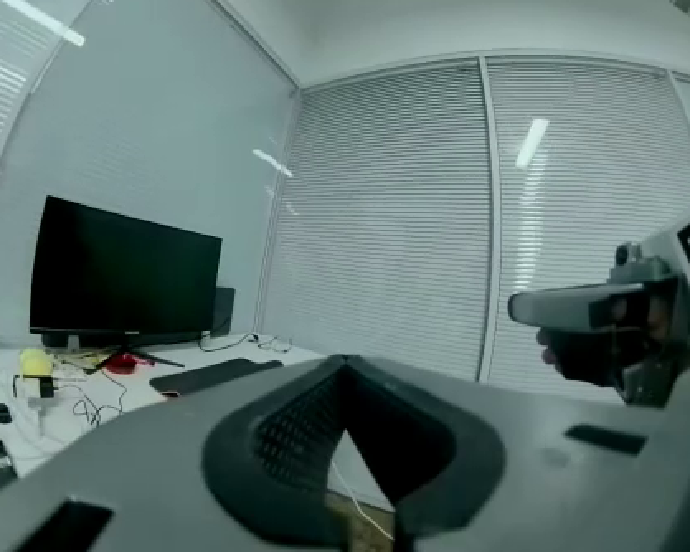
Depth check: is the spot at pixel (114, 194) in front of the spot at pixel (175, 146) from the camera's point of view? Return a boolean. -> true
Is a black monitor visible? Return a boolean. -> true
